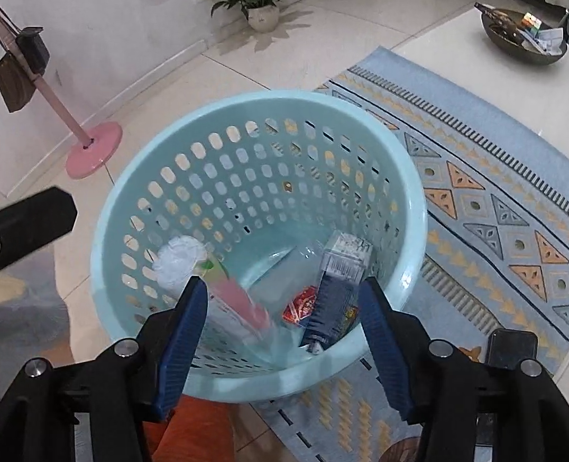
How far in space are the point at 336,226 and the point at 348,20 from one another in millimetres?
1662

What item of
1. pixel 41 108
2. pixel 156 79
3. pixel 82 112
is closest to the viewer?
pixel 41 108

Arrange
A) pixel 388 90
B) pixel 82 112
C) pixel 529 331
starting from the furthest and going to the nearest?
pixel 82 112 > pixel 388 90 > pixel 529 331

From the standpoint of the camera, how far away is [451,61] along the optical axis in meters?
0.627

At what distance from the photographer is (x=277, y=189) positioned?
38.9 centimetres

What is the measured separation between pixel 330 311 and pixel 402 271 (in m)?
0.158

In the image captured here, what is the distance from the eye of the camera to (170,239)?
1.098 feet

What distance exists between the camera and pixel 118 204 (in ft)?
0.888

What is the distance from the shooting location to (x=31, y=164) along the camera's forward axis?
1397mm

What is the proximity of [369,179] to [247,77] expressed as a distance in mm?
1345

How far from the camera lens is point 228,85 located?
1420mm

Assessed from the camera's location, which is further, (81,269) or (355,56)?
(355,56)

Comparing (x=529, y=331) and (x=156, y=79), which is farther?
(x=156, y=79)

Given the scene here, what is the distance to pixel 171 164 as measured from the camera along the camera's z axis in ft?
1.020

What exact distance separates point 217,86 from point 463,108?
120.0 centimetres

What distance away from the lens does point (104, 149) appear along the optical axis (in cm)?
136.2

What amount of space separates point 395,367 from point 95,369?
0.254 ft

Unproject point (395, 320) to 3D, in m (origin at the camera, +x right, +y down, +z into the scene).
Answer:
(0.033, 0.028, 0.092)

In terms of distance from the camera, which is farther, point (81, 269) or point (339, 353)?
point (81, 269)

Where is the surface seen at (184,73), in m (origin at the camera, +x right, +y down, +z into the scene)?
(-0.546, -0.845, 1.565)

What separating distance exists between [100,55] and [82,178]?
647 millimetres

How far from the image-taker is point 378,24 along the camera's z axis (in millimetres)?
1465

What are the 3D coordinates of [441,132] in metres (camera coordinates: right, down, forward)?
(0.292, -0.179, 0.537)
